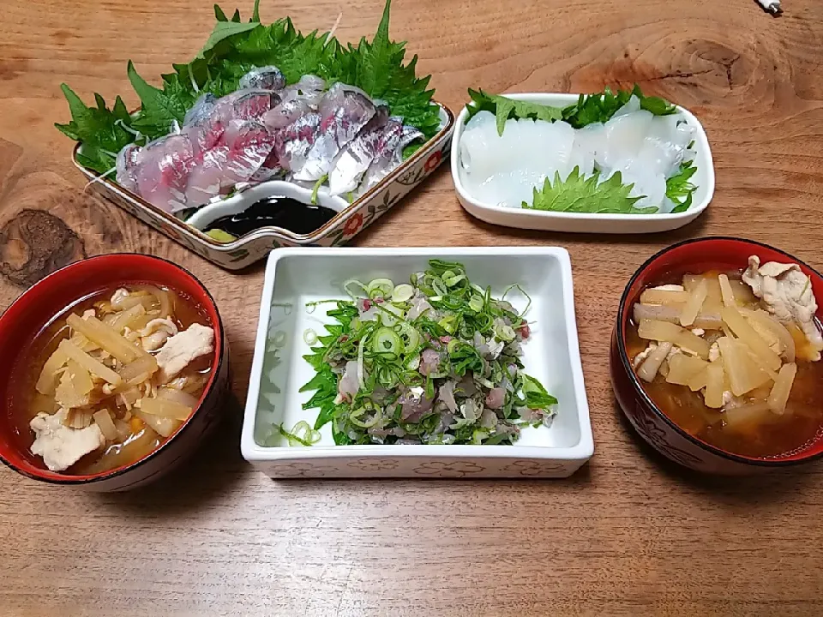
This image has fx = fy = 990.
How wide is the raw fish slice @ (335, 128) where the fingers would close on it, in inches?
0.9 in
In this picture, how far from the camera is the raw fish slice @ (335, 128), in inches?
23.6 in
